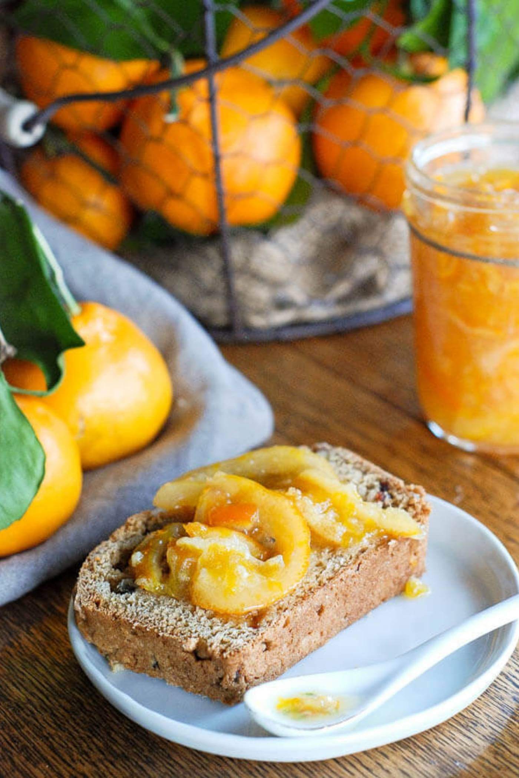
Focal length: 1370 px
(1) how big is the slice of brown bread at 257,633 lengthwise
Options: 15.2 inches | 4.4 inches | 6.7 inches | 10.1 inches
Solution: 4.4 inches
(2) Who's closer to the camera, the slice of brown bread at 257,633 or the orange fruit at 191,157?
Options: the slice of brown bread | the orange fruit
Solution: the slice of brown bread
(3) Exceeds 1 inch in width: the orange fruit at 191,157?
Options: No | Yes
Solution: Yes
